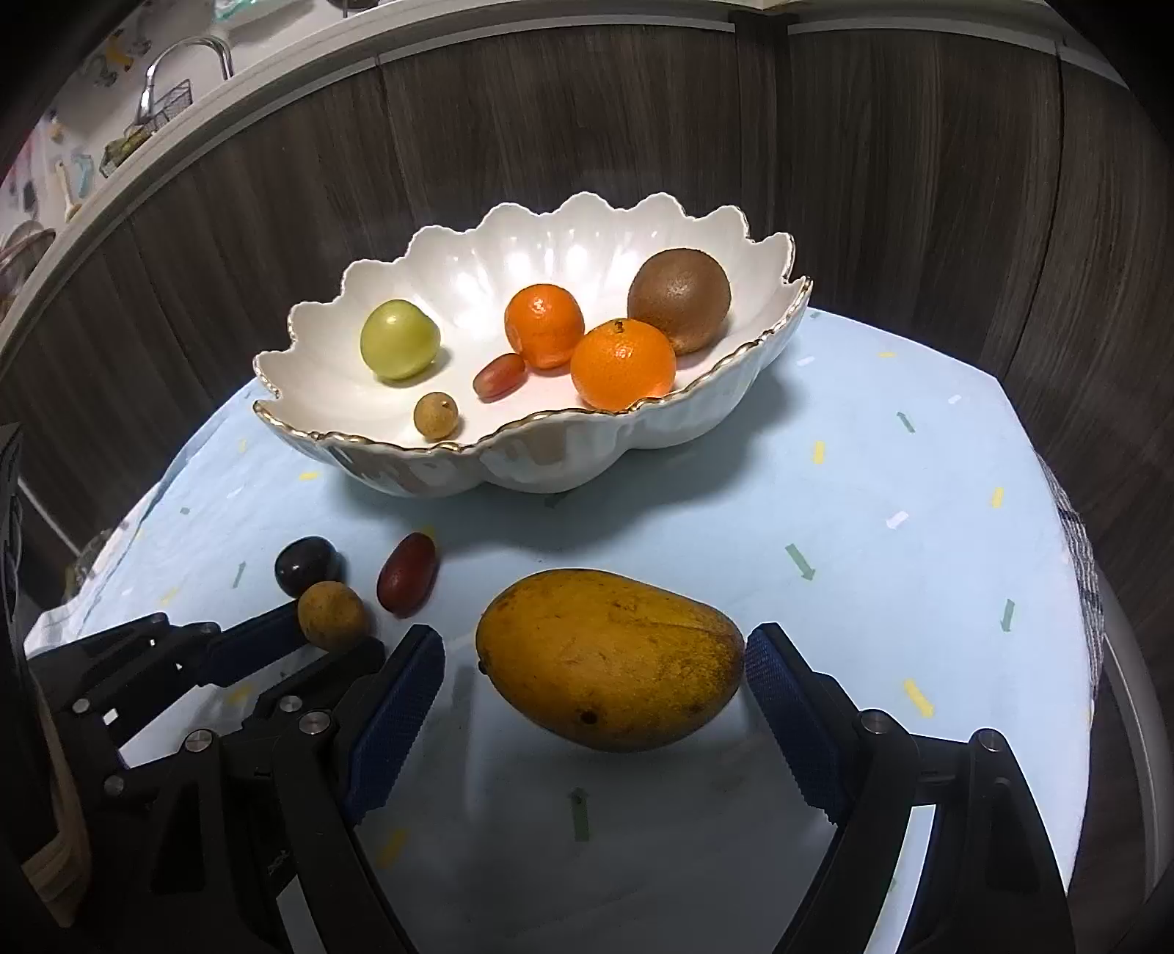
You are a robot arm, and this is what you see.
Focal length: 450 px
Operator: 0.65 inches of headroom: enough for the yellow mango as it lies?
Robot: no
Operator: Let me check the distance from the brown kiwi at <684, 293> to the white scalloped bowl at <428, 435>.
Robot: Going straight from the brown kiwi at <684, 293> to the white scalloped bowl at <428, 435> covers 5.4 inches.
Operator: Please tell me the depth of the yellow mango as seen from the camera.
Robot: Relative to the camera, the yellow mango sits at a depth of 4.1 inches.
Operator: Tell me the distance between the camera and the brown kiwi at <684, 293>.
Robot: From the lens, the brown kiwi at <684, 293> is about 7.6 inches away.
